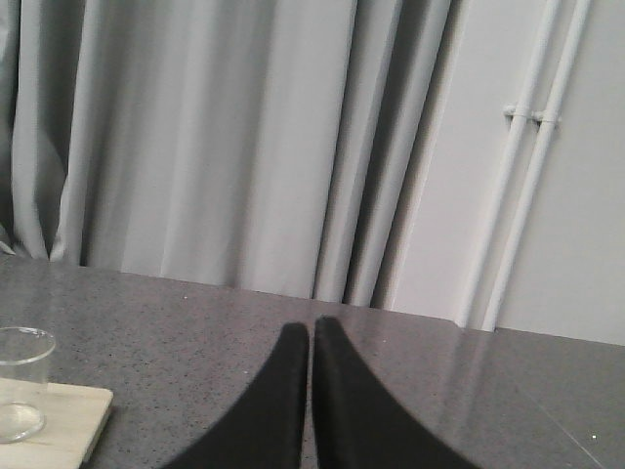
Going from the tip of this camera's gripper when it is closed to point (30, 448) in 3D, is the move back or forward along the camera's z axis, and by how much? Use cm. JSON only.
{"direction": "forward", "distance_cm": 19.8}

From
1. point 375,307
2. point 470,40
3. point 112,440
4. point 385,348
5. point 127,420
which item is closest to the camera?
point 112,440

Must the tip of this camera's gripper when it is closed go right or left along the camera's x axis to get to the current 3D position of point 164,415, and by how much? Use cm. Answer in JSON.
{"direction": "left", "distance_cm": 12.9}

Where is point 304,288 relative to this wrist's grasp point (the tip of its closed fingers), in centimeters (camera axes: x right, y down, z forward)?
(-1.9, 6.9, 63.1)

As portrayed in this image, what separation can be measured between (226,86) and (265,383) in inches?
25.22

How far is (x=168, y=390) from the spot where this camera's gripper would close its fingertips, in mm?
373

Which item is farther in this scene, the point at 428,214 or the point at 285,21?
the point at 428,214

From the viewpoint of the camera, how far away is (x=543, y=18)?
0.701 metres

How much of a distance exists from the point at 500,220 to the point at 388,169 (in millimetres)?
198

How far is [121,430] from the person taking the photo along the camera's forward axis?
0.379 metres

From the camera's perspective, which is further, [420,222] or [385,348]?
[420,222]

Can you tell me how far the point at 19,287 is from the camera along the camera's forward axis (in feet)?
1.913

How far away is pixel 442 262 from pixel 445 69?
296 millimetres

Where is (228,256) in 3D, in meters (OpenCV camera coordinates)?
(-0.134, 0.049, 0.728)

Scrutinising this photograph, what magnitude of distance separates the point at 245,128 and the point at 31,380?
44.7 cm

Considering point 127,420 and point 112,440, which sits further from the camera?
point 127,420

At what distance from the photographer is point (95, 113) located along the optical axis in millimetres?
655

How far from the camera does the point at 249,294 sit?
719 millimetres

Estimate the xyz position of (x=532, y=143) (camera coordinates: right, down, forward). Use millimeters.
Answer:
(334, -125, 744)

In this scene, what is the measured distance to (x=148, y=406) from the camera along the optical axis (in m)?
0.414

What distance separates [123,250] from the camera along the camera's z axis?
0.732m

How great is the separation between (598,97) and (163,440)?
761mm

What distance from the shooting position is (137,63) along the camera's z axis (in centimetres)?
67.6

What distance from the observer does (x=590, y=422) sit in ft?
1.813

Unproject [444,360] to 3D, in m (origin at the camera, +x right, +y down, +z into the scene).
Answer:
(0.170, 0.179, 0.636)

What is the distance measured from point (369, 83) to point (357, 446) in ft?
2.206

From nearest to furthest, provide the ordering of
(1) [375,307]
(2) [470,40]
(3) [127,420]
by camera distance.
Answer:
(3) [127,420], (2) [470,40], (1) [375,307]
